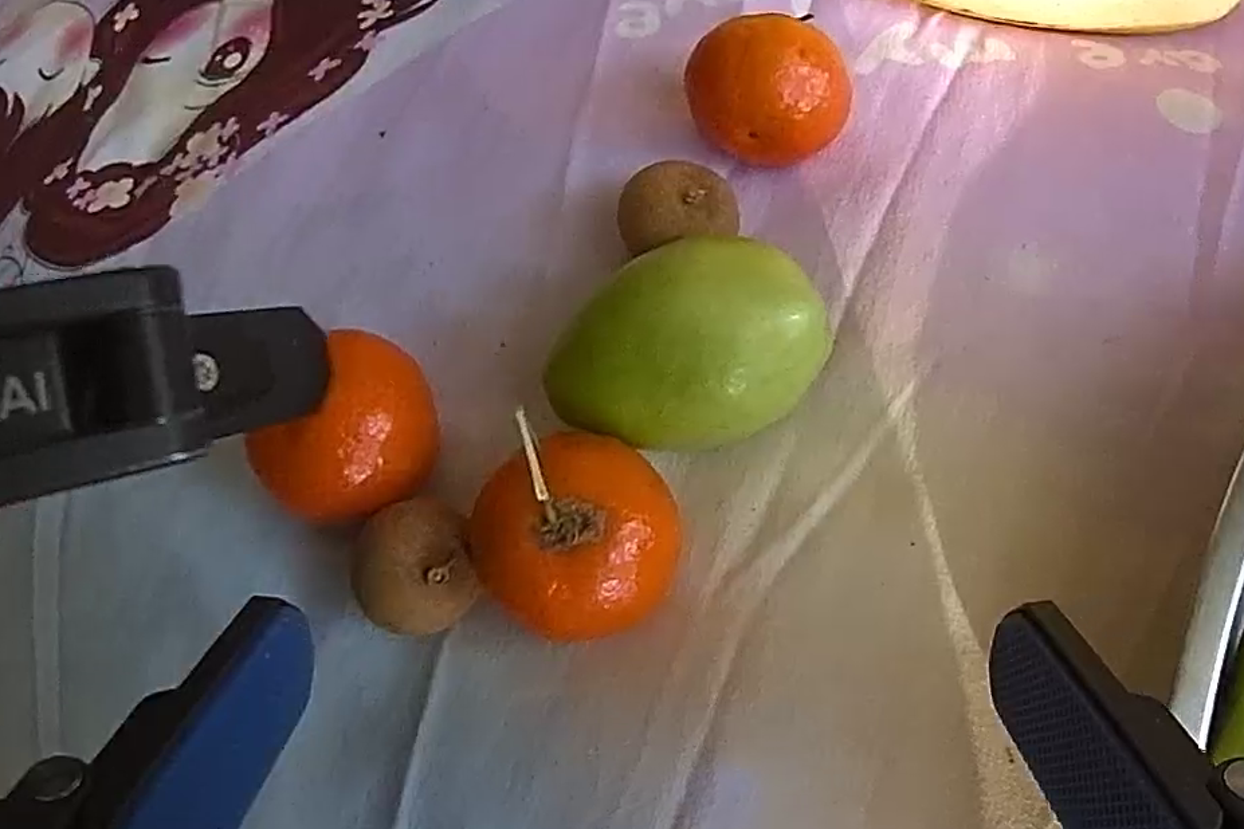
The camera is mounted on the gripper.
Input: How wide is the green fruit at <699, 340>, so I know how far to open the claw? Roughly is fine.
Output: ~4 centimeters.
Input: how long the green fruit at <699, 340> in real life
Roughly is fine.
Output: ~5 centimeters.
